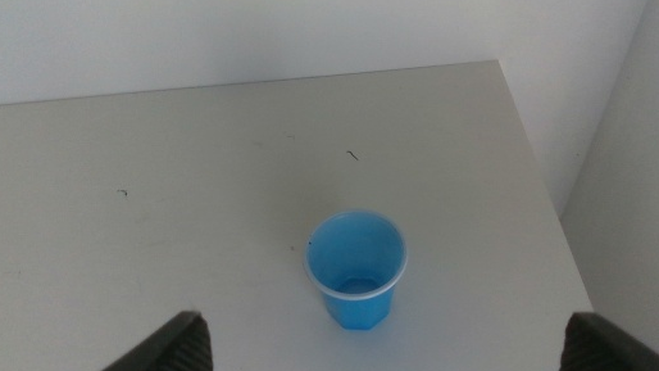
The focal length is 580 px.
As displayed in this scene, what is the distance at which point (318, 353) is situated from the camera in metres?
0.44

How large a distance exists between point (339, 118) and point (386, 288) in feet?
0.82

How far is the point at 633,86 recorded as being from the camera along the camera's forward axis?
0.62 meters

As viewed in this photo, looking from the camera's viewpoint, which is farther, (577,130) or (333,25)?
(577,130)

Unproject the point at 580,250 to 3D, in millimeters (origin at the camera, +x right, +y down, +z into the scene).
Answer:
(354, 92, 806)

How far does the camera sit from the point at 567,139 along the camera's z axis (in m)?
0.74

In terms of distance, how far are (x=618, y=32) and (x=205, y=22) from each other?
1.403ft

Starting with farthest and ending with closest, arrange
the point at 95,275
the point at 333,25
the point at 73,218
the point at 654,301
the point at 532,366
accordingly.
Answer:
the point at 654,301 > the point at 333,25 > the point at 73,218 > the point at 95,275 > the point at 532,366

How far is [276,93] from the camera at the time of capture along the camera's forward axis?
0.62 m

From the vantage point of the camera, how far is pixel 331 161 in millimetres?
555

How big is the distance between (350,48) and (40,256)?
1.146 ft

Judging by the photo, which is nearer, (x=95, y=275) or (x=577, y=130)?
(x=95, y=275)

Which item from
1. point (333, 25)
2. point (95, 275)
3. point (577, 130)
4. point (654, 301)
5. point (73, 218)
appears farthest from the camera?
point (577, 130)

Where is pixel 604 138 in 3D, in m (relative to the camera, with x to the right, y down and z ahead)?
(0.339, -0.058, 0.703)

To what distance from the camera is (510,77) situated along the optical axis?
0.65 meters

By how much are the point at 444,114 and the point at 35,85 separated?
0.42 m

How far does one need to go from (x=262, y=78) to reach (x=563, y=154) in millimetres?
414

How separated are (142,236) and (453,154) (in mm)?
292

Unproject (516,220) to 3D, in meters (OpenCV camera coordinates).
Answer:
(0.161, 0.030, 0.494)

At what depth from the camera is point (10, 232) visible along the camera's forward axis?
0.53 meters

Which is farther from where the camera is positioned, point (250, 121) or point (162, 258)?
point (250, 121)

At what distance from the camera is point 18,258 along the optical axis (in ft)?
1.68

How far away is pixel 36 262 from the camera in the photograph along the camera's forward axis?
1.670 ft
